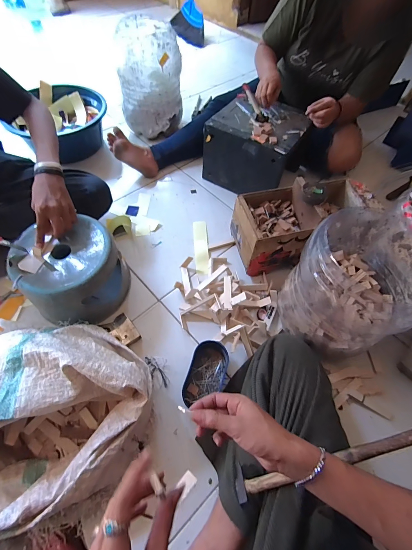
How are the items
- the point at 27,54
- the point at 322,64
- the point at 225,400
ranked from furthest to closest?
1. the point at 27,54
2. the point at 322,64
3. the point at 225,400

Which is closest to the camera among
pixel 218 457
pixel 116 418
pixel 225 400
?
pixel 225 400

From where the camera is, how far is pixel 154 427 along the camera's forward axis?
584 mm

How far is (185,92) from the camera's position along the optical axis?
1290 mm

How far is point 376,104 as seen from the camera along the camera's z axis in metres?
1.38

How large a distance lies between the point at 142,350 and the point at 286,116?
2.696 feet

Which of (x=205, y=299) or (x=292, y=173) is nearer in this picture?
(x=205, y=299)

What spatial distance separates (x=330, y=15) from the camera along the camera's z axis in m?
0.79

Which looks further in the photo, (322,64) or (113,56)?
(113,56)

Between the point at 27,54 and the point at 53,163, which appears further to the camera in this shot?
the point at 27,54

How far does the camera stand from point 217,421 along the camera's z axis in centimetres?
37.0

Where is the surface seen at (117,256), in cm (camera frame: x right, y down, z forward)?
(-21.8, -4.5, 66.9)

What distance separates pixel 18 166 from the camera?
788mm

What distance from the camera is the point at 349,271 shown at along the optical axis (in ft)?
2.06

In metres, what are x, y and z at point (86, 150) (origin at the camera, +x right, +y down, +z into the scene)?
(-0.444, -0.463, 1.013)

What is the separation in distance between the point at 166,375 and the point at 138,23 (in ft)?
3.76

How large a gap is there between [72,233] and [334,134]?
0.89 metres

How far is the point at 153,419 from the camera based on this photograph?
0.59 m

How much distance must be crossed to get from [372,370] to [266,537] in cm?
43.5

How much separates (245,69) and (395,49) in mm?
844

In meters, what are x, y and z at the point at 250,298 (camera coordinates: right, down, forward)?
(0.121, 0.065, 0.743)

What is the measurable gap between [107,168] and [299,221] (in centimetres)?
75.3

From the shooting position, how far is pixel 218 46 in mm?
1541
